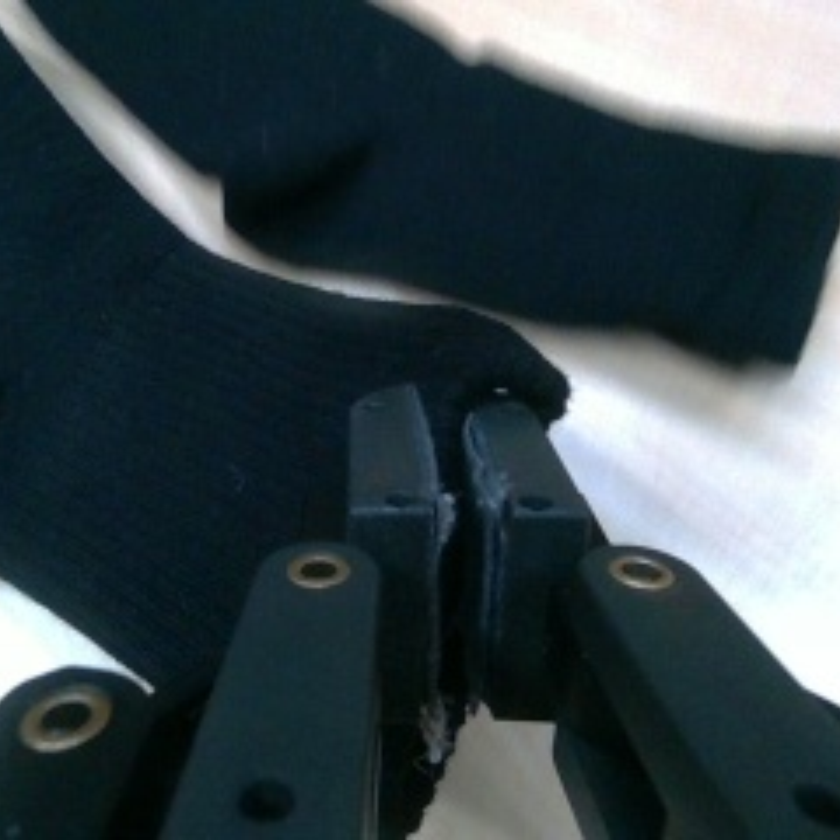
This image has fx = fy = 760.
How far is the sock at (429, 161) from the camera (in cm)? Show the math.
Actual span ≈ 20.3 cm
Edge pixels: (81, 61), (824, 276)
Span in pixels = √((824 - 81)² + (276 - 61)²) = 773 px
Depth = focal length × actual span / span in pixels = 760 × 20.3 / 773 = 20.0 cm
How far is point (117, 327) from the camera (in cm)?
15.9
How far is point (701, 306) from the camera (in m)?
0.164
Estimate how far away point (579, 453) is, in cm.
15.9
